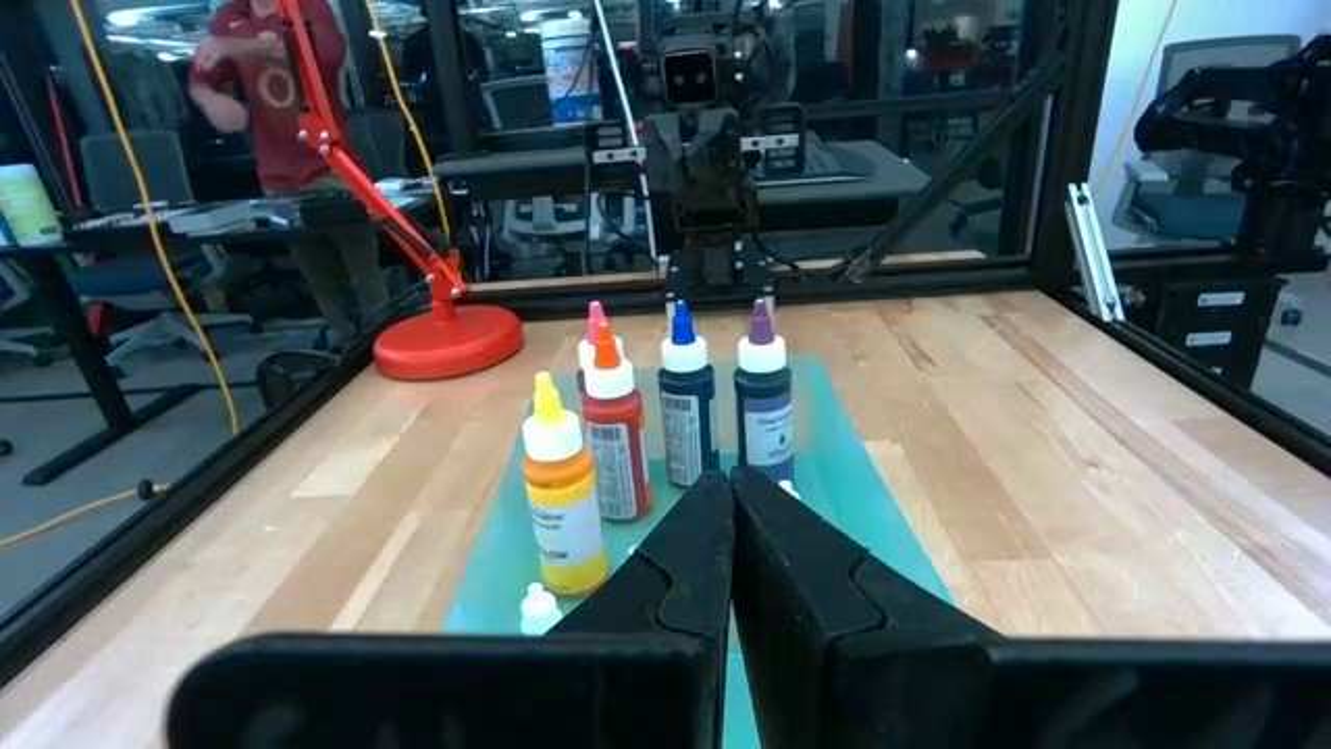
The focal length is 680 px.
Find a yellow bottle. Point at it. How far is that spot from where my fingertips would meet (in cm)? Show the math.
Where the fingertips would meet: at (733, 498), depth ≈ 11.0 cm
Yellow bottle: at (558, 485), depth ≈ 33.5 cm
Forward = object depth - fingertip depth = 33.5 - 11.0 = 22.5 cm
Right of the fingertips ≈ -6.6 cm
Down from the fingertips ≈ 3.3 cm
Straight-line distance = √(forward² + right² + down²) = √(22.5² + (-6.6)² + 3.3²) = 23.7 cm
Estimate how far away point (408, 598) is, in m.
0.359
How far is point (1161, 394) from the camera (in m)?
0.497
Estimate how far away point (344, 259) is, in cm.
180.3
